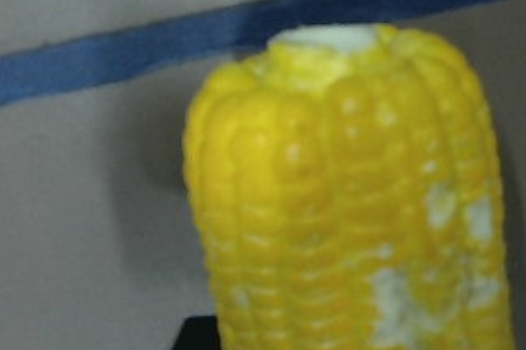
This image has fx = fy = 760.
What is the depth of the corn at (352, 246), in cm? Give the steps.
Actual size ~ 5.0 cm
Edge pixels: (206, 257), (504, 235)
Apparent size = sqrt((504 - 206)**2 + (257 - 235)**2) = 299 px
Distance from the camera = focal length * actual size / apparent size = 760 * 5.0 / 299 = 12.7 cm
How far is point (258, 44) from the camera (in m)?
0.156
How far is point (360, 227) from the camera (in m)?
0.116
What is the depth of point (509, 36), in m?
0.157
